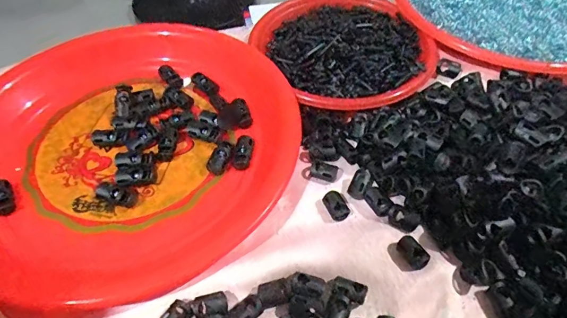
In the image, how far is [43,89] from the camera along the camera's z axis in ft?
1.123

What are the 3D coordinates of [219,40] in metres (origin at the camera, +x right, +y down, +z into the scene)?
(-0.056, -0.105, 0.360)

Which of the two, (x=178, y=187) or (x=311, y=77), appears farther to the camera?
(x=311, y=77)

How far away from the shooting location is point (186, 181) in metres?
0.297

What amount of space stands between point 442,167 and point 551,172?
0.203 feet

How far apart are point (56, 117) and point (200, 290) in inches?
7.92

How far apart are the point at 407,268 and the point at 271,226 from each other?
9.1 cm

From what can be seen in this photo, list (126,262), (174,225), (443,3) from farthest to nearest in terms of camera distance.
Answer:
(443,3)
(174,225)
(126,262)

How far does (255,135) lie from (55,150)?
6.16 inches

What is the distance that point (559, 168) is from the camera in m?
0.247

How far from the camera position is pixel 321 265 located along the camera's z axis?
0.255 metres

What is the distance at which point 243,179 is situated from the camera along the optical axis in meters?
0.294

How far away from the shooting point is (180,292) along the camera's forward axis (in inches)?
9.57

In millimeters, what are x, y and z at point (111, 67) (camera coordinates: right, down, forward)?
(-155, -82, 368)

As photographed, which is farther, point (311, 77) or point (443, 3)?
point (443, 3)

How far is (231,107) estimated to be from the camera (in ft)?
1.075

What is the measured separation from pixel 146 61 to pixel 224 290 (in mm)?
226

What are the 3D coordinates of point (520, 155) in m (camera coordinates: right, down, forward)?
(0.146, -0.002, 0.253)

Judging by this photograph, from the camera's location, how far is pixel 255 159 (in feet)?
0.992

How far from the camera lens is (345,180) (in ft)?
0.991

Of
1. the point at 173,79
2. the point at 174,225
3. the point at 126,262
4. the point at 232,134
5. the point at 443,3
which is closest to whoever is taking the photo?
the point at 126,262

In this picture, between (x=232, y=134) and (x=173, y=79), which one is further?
(x=173, y=79)

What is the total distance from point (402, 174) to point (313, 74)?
0.120 metres
